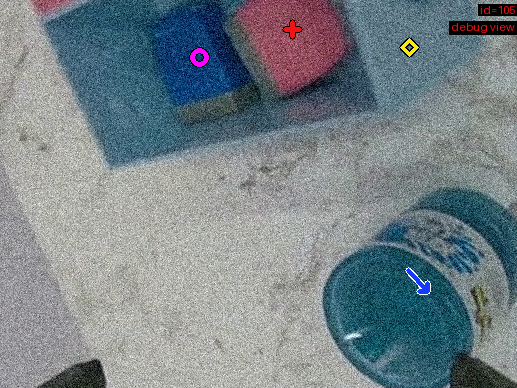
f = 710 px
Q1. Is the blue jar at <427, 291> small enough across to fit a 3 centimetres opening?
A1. nope

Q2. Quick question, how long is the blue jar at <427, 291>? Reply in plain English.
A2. Looks like 9.3 centimetres.

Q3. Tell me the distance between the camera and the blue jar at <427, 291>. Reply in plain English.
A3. I'd estimate 26.2 centimetres.

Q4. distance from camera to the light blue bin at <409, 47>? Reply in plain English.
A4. The camera is 23.8 centimetres from the light blue bin at <409, 47>.

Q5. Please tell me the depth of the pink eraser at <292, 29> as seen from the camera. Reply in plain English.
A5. Approximately 29.4 centimetres.

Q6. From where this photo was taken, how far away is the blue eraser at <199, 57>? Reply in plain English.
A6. About 33.5 centimetres from the camera.

